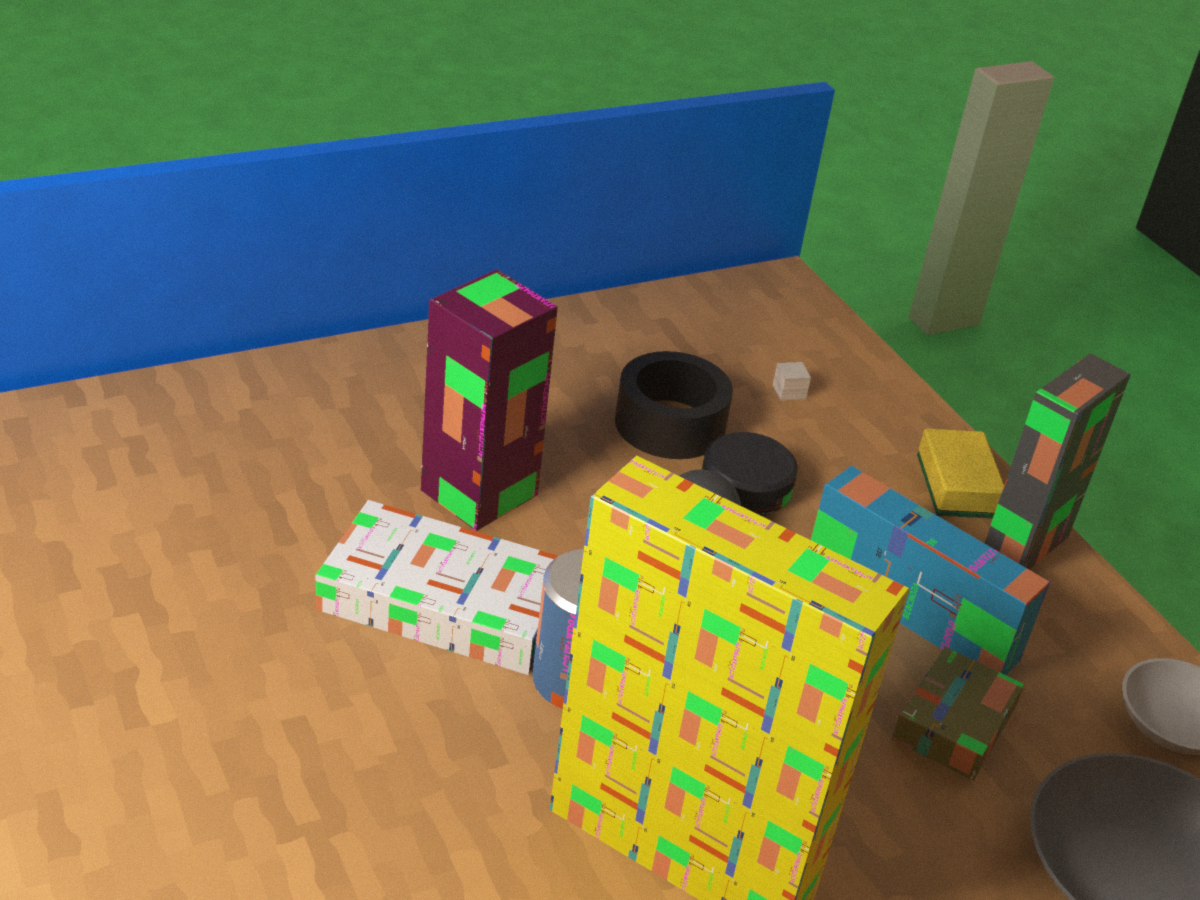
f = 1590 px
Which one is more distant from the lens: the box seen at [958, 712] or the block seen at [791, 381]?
The block is the more distant one.
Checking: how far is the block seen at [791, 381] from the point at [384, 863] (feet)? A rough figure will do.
Roughly 2 feet in a straight line.
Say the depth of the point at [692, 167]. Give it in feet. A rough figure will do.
Maybe 5 feet.
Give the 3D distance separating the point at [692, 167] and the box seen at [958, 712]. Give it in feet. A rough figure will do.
Just about 2 feet.
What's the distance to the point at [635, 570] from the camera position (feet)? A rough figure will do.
It's 3 feet away.
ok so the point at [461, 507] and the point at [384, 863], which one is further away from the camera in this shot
The more distant is the point at [461, 507].
